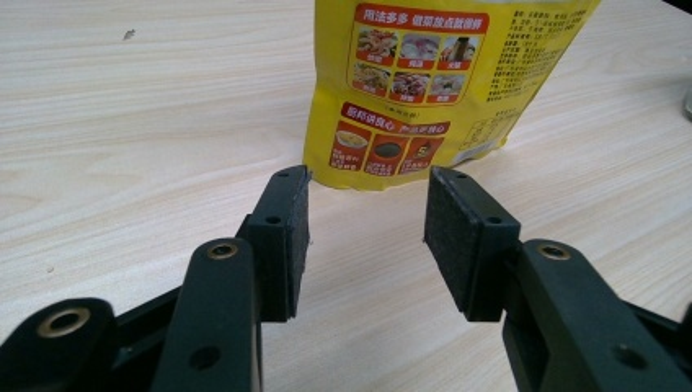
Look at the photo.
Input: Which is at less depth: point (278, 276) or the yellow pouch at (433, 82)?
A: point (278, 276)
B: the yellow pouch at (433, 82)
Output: A
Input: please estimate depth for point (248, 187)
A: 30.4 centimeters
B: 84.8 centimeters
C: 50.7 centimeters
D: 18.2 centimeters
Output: D
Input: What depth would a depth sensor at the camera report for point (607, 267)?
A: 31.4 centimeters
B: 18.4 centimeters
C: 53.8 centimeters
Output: B
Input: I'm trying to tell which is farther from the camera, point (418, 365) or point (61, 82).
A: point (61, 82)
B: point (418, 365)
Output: A
